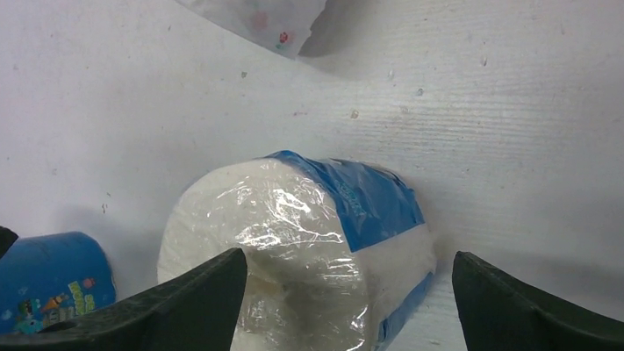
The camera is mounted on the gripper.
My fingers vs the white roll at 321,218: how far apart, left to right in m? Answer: 0.010 m left or so.
